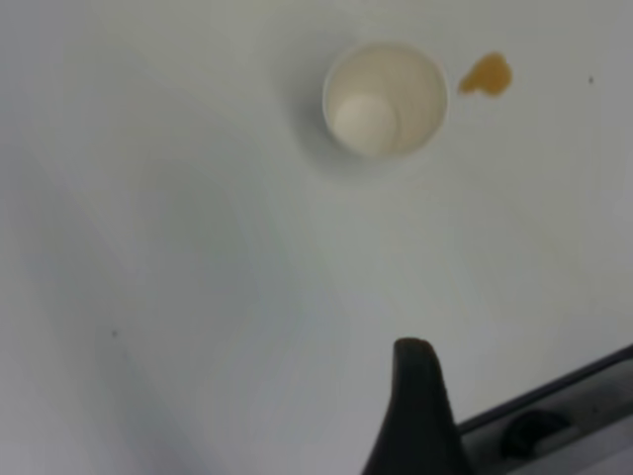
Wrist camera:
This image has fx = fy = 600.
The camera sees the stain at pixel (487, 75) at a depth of 55.8 cm.
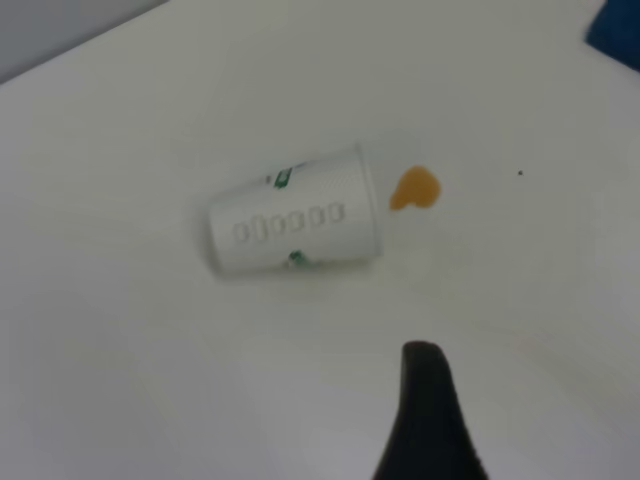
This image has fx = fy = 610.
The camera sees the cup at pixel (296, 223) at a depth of 43.5 cm.
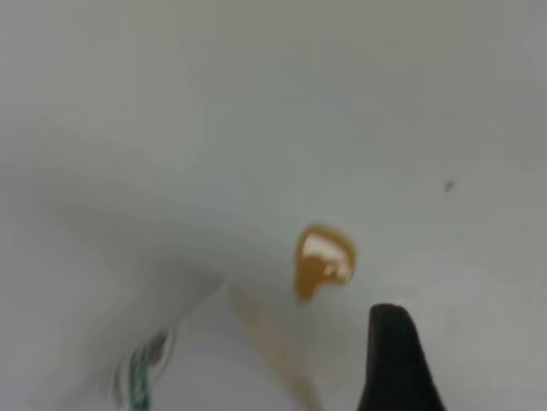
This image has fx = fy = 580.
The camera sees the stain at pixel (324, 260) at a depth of 36.1 cm.
